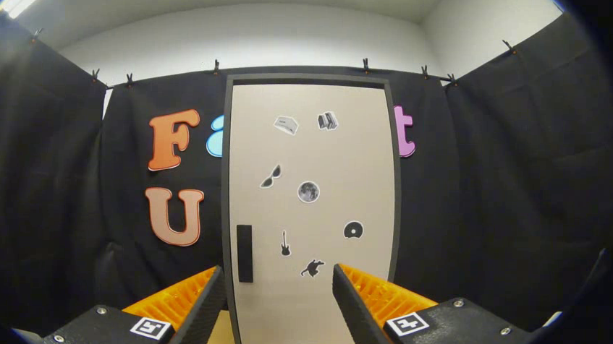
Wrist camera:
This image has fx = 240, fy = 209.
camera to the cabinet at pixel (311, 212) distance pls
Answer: 449 mm
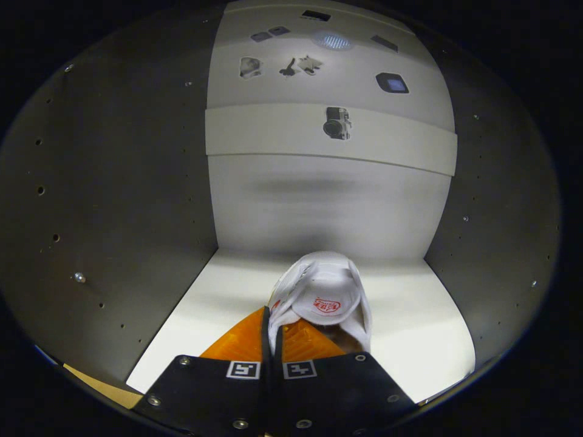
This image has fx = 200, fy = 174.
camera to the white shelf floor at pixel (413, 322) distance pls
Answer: 150 mm
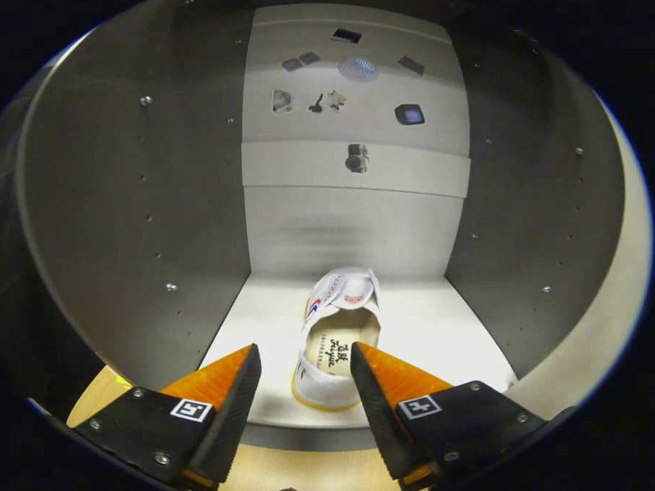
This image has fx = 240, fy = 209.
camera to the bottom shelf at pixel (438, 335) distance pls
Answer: 240 mm
